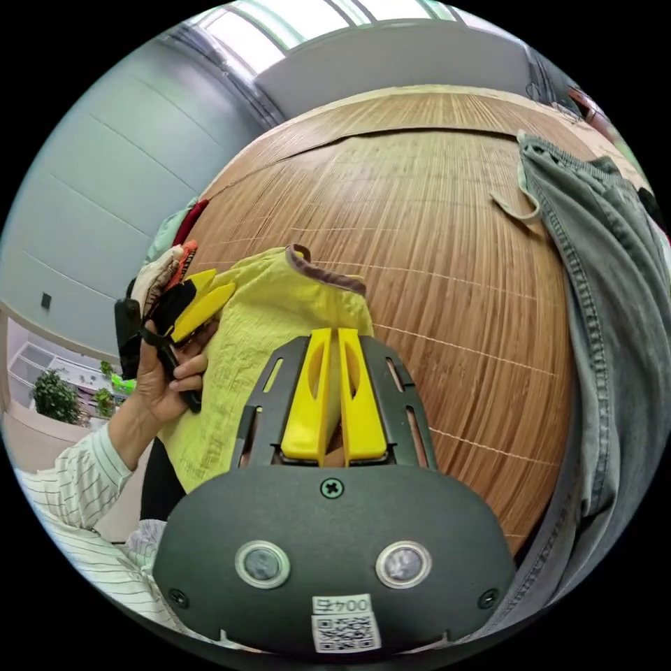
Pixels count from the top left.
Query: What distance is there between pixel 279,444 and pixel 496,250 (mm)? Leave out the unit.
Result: 232
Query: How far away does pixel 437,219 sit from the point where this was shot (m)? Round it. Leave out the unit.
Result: 0.18
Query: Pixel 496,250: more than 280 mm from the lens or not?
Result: no
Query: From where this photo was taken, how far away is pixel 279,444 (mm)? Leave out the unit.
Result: 61
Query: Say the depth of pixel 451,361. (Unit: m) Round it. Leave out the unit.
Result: 0.14
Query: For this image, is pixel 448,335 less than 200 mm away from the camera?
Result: yes
